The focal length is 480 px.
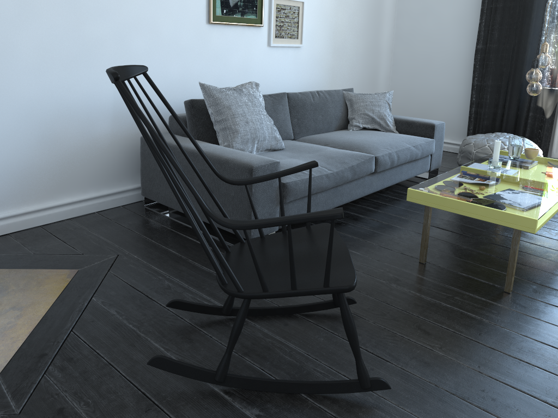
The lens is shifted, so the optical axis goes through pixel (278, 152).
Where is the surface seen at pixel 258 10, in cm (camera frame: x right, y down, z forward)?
(-17, -113, 382)

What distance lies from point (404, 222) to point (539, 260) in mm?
787

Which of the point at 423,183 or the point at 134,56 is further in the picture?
the point at 423,183

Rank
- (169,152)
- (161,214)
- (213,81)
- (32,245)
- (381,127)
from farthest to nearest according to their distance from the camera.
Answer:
(381,127)
(213,81)
(161,214)
(32,245)
(169,152)

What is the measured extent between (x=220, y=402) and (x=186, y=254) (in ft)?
3.57

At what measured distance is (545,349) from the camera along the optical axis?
1.81 m

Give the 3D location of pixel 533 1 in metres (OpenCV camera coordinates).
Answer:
(2.33, -1.37, 4.39)

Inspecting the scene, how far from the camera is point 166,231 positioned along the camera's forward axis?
9.16 feet

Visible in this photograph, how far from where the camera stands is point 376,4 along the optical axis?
16.8 ft

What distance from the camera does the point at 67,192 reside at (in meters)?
2.92

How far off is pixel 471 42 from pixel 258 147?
303 cm

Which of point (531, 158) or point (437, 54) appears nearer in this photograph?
point (531, 158)

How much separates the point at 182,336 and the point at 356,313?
719 mm

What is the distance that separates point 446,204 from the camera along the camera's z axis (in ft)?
7.53

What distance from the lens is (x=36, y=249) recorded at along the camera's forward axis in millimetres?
2501

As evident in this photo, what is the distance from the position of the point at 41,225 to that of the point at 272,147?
1471 mm

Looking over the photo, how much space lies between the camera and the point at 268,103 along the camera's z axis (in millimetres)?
3559

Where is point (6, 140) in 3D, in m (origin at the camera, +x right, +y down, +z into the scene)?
(-1.48, -0.06, 2.61)

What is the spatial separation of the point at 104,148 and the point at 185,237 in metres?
0.83

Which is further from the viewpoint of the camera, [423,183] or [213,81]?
[423,183]

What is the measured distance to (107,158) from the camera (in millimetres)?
3079

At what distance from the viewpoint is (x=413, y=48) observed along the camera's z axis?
5.36 meters

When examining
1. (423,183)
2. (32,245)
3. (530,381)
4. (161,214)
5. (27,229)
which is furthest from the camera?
(423,183)
